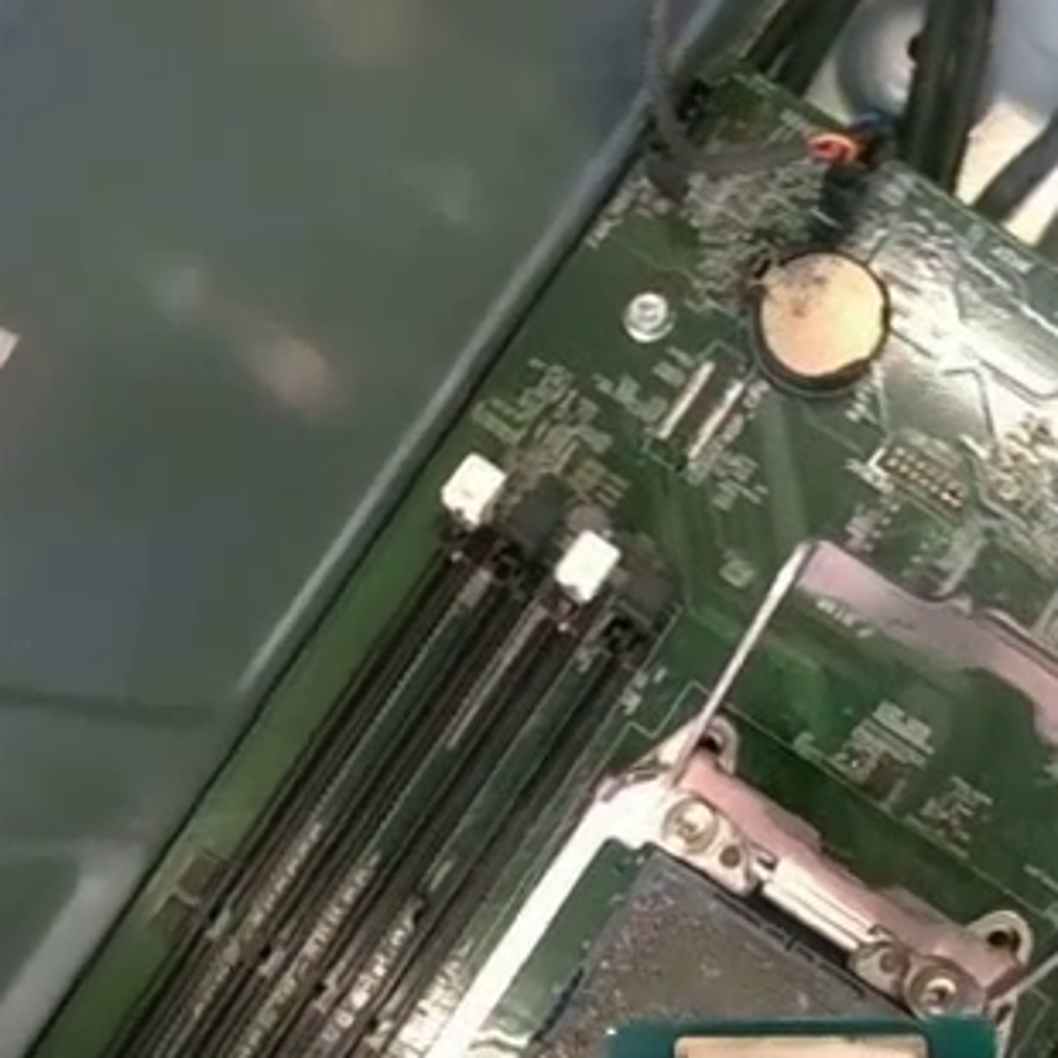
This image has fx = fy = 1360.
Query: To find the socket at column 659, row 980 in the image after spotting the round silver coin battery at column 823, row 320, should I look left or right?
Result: left
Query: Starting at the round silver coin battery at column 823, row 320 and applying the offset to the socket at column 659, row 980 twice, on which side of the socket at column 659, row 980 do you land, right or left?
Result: left
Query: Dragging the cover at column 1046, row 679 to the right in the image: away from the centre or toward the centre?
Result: away from the centre
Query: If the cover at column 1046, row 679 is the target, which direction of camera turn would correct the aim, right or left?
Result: right
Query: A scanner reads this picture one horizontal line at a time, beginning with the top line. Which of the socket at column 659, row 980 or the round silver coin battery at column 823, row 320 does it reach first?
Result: the round silver coin battery
